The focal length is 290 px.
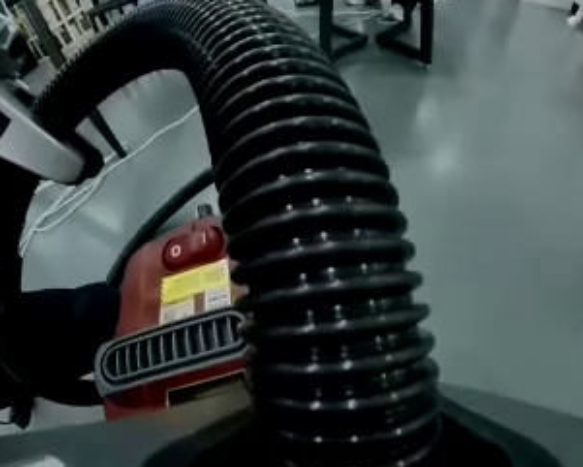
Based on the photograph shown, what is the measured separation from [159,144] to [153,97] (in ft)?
1.406

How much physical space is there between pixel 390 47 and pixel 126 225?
4.432ft

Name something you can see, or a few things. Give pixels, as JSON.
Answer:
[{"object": "hose", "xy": [314, 311]}]

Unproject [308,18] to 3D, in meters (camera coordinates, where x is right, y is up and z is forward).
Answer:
(0.059, 1.360, 1.631)

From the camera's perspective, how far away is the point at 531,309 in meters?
0.522

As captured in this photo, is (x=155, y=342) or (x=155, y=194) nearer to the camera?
(x=155, y=342)

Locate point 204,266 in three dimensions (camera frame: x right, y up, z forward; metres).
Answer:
(-0.072, -0.027, 0.245)

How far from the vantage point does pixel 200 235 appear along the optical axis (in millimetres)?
258

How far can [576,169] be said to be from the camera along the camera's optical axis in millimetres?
692

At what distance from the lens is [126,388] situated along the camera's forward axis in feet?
0.534

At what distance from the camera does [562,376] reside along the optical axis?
42.3cm

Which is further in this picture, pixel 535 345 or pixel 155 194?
pixel 155 194

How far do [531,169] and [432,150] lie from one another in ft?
1.108

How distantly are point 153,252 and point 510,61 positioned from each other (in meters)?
1.720

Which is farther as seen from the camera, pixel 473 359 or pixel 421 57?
pixel 421 57

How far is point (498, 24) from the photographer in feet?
4.488

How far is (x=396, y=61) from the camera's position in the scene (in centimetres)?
118.6

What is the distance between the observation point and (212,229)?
0.262 m
